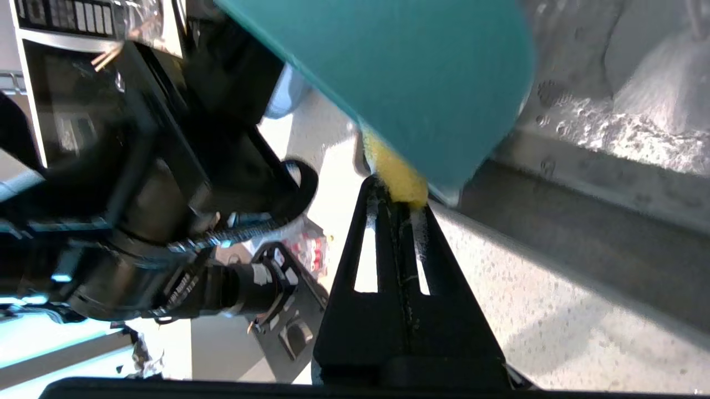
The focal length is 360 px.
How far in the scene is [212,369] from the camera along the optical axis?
1751mm

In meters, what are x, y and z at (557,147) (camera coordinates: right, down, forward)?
(0.258, -0.070, 0.458)

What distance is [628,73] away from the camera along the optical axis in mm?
389

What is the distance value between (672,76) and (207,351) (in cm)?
198.5

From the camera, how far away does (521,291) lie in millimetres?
293

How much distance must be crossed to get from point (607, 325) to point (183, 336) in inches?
61.60

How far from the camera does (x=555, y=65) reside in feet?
1.440

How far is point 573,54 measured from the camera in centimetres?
42.4

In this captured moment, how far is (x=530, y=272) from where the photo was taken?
0.935 feet

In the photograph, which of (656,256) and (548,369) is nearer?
(548,369)

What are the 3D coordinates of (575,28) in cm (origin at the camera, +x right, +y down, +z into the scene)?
(25.8, -20.5, 41.6)

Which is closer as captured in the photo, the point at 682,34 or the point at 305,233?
the point at 682,34

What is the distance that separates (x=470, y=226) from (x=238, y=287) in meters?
0.386

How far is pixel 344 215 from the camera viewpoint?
1.511ft

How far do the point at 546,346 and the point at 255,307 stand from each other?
1.456 ft

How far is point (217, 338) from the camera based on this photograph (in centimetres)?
185.5

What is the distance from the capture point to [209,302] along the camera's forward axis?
20.13 inches

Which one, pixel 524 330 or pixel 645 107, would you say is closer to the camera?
pixel 524 330

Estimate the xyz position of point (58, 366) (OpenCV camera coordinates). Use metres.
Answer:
(-3.351, 1.847, 3.949)

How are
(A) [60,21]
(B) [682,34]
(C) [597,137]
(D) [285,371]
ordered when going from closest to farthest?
1. (B) [682,34]
2. (C) [597,137]
3. (D) [285,371]
4. (A) [60,21]

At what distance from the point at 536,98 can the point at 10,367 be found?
18.221 feet

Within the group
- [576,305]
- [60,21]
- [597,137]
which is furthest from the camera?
[60,21]

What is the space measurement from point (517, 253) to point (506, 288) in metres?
0.034
